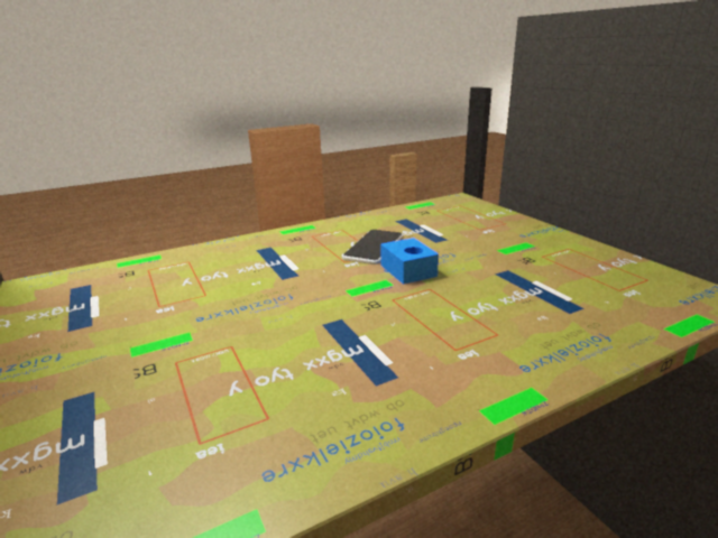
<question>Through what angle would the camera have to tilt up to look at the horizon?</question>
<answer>25 degrees</answer>
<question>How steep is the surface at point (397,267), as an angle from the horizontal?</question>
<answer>90 degrees</answer>
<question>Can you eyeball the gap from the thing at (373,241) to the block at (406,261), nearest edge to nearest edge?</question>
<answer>8 millimetres</answer>
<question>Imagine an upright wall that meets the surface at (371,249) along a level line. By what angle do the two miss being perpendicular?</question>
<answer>0 degrees</answer>
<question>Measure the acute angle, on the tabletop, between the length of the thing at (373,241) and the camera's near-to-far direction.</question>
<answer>24 degrees</answer>
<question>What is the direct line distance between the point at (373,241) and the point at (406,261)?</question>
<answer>173 millimetres</answer>
